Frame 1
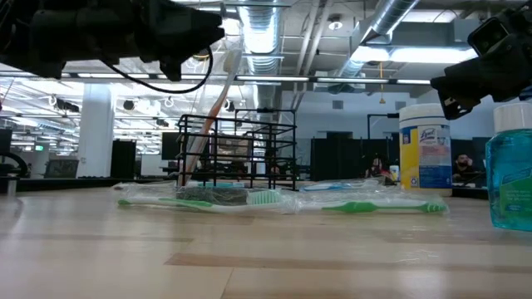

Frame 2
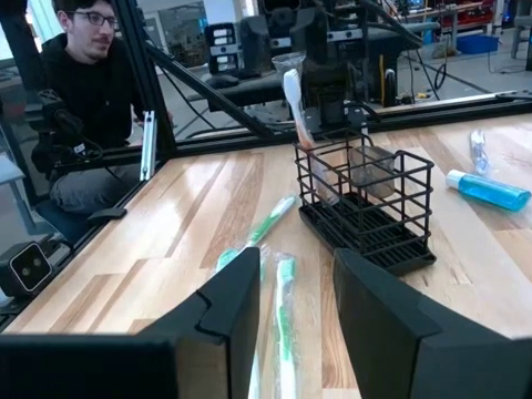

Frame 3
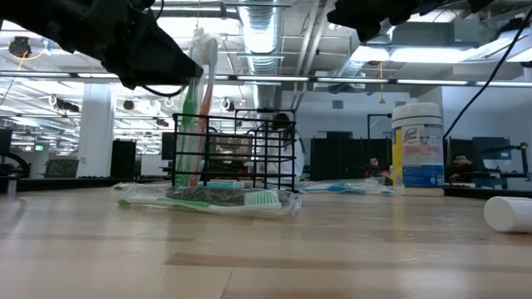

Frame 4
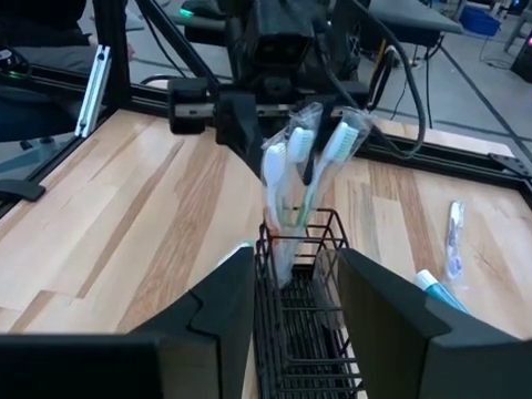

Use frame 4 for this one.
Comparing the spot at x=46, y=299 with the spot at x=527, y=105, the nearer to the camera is the spot at x=46, y=299.
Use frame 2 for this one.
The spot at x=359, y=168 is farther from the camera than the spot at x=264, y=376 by 132 mm.
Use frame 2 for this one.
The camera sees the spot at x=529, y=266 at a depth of 319 mm.
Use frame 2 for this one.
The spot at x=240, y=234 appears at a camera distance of 451 mm.
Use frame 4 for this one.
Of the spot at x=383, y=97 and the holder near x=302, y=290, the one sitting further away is the spot at x=383, y=97.
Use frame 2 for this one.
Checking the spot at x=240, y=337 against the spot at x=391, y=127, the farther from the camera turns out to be the spot at x=391, y=127.
